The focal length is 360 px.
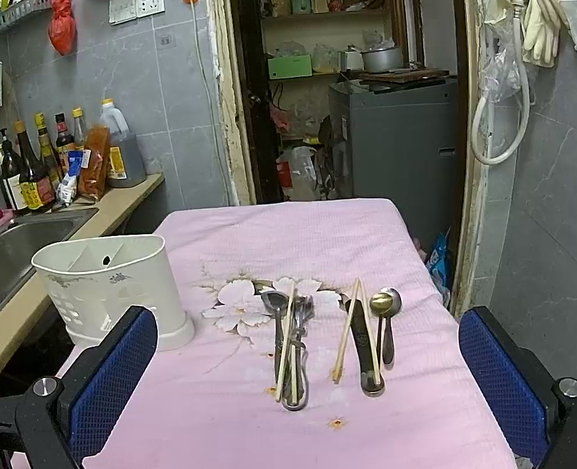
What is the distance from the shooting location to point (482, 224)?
1027 millimetres

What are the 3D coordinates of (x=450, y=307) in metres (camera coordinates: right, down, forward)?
(0.610, 0.288, 1.247)

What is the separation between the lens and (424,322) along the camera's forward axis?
1.283ft

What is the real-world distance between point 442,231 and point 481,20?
93.8 centimetres

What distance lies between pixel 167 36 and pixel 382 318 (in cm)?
87.0

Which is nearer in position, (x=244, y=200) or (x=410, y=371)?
(x=410, y=371)

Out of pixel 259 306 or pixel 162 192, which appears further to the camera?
pixel 162 192

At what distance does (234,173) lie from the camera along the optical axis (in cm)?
101.4

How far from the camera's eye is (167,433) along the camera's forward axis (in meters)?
0.292

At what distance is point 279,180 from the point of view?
1.870 metres

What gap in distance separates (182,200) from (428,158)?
0.943 metres

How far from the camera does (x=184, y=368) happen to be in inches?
14.63

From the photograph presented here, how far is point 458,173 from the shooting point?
43.11 inches

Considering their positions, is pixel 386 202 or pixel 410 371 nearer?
pixel 410 371

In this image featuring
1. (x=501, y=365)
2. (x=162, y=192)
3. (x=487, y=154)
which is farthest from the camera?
(x=162, y=192)

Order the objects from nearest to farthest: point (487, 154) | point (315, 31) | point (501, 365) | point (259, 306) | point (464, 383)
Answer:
point (501, 365)
point (464, 383)
point (259, 306)
point (487, 154)
point (315, 31)

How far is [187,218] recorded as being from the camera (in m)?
0.715

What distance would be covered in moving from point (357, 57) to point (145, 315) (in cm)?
212.6

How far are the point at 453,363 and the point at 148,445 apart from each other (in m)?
0.315

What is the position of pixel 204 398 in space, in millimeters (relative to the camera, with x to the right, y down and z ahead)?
(-87, 167, 331)

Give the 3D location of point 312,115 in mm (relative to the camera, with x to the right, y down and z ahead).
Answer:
(145, -721, 2084)

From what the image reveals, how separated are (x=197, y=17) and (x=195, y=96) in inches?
8.71

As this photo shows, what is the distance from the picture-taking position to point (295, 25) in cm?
193.8
